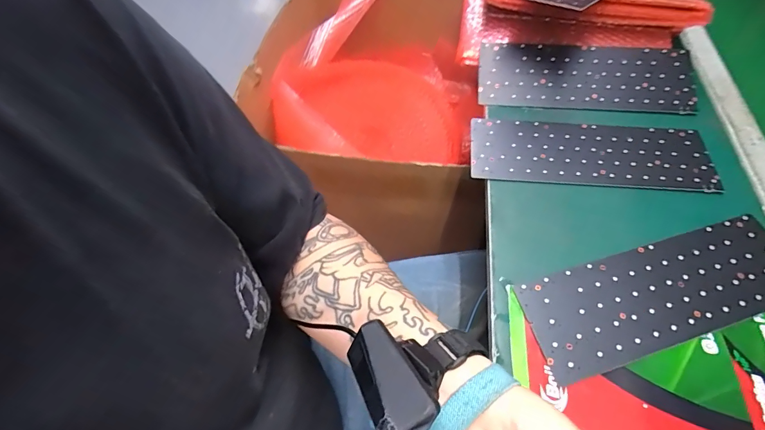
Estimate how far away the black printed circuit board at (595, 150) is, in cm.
46.5
